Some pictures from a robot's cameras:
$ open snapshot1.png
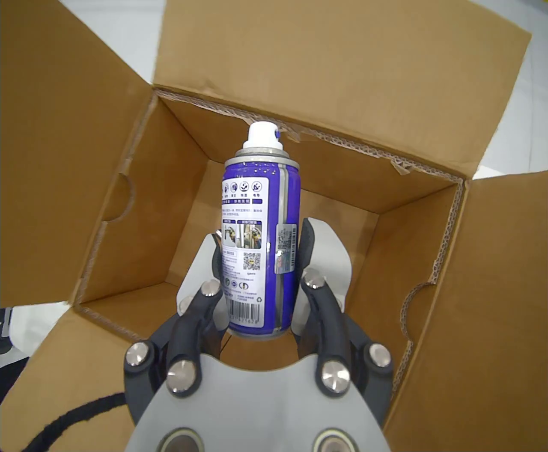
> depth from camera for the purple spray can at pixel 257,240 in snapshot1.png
9.7 cm.
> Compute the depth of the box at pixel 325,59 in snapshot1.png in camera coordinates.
15.5 cm.
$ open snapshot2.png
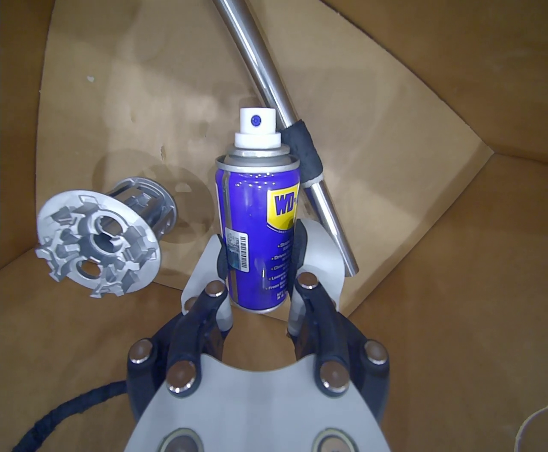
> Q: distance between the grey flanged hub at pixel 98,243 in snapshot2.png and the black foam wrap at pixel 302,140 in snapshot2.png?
11.8 cm.
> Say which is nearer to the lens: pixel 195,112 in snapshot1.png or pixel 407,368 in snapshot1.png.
Pixel 407,368 in snapshot1.png.
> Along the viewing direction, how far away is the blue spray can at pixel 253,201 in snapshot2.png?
9.6 cm.
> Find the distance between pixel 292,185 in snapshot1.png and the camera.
10.0 cm.
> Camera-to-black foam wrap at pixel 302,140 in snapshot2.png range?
11.5 cm.
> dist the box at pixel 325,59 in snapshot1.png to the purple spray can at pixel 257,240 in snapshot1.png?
16.2 cm.
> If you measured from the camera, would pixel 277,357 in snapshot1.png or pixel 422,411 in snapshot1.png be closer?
Pixel 422,411 in snapshot1.png.
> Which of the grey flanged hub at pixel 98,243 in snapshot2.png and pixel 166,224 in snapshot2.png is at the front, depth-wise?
The grey flanged hub at pixel 98,243 in snapshot2.png.
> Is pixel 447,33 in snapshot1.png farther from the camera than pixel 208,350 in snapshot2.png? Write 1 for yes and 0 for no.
1
